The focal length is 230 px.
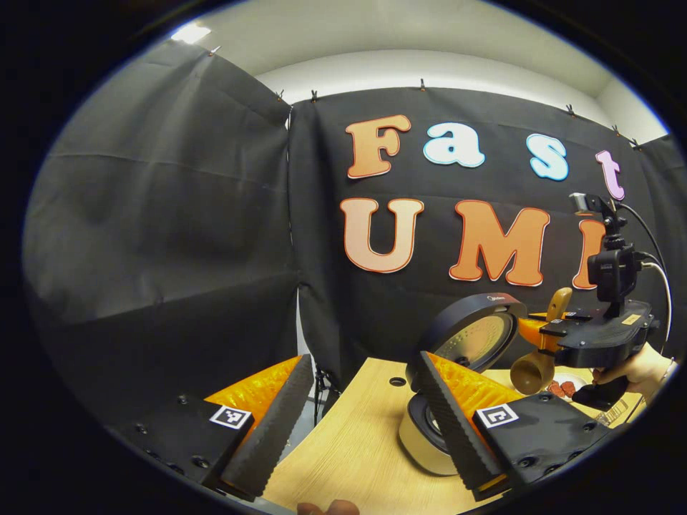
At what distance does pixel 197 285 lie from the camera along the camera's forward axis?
0.539 metres

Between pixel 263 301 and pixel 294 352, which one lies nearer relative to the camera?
pixel 263 301

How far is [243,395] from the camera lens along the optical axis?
8.8 centimetres

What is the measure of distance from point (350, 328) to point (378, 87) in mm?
1300

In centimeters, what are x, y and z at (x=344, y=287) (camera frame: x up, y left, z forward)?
(-14.7, -0.4, 96.8)

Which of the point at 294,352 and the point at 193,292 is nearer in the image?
the point at 193,292

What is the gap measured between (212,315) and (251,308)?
0.168 metres

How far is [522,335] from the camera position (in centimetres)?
22.4

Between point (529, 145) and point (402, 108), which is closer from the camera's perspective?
point (529, 145)

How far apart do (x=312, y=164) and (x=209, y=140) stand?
482 millimetres

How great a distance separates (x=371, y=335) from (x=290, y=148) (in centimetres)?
102.1

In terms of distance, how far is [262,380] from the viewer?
0.106 meters

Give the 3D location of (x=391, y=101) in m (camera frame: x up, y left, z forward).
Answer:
(0.779, -0.188, 0.763)

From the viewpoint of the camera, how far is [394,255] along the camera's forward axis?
0.809m

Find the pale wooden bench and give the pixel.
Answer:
(346, 450)

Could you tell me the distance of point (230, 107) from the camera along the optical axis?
22.77 inches

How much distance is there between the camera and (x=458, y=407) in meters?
0.072

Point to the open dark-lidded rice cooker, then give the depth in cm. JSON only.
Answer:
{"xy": [468, 336], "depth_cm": 32.0}

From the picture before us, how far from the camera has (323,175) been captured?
92.7 cm
